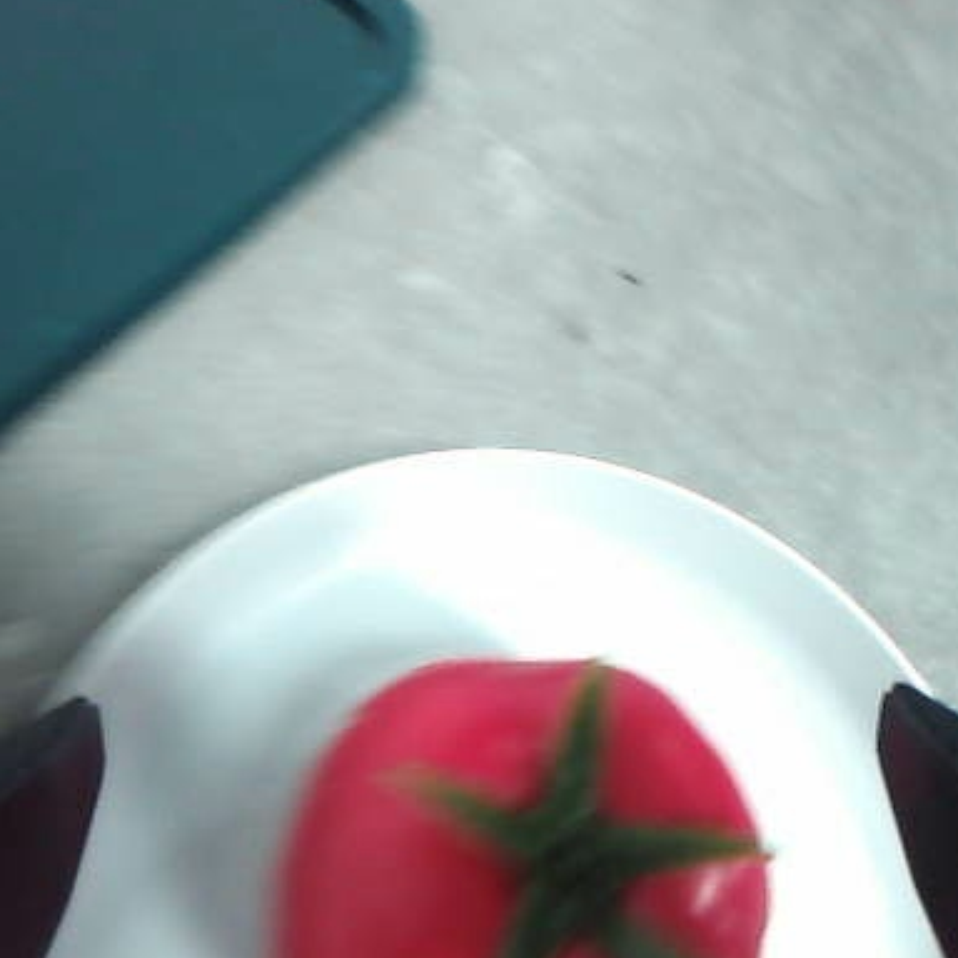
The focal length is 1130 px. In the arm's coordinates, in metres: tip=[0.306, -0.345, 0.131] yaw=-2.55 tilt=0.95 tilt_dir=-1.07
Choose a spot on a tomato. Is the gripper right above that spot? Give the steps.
Tomato: pixel (530, 874)
Where the gripper would land: (469, 823)
Offset right in the picture ≈ 0.009 m
Offset up in the picture ≈ -0.007 m
Picture right, in the arm's axes = (cos(yaw), sin(yaw)) = (cos(-2.55), sin(-2.55)) = (-0.830, -0.558)
Picture up, in the arm's axes = (-sin(yaw), cos(yaw)) = (0.558, -0.830)
Move = offset right · picture right + offset up · picture up = 0.009 · (-0.830, -0.558) + (-0.007) · (0.558, -0.830) = (-0.011, 0.001) m
New position = tip + move = (0.306, -0.345) + (-0.011, 0.001) = (0.295, -0.344) m
Length of the move = √((-0.011)² + 0.001²) = 0.011 m
Lined up (within 0.02 m)? 0.011 < 0.02, so yes
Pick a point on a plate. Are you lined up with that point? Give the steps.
Plate: pixel (253, 622)
Where the gripper would land: (469, 823)
Offset right in the picture ≈ -0.038 m
Offset up in the picture ≈ 0.053 m
Picture right, in the arm's axes = (cos(yaw), sin(yaw)) = (cos(-2.55), sin(-2.55)) = (-0.830, -0.558)
Picture up, in the arm's axes = (-sin(yaw), cos(yaw)) = (0.558, -0.830)
Move = offset right · picture right + offset up · picture up = -0.038 · (-0.830, -0.558) + 0.053 · (0.558, -0.830) = (0.061, -0.023) m
New position = tip + move = (0.306, -0.345) + (0.061, -0.023) = (0.367, -0.368) m
Length of the move = √(0.061² + (-0.023)²) = 0.065 m
Lined up (within 0.02 m)? 0.065 ≥ 0.02, so no
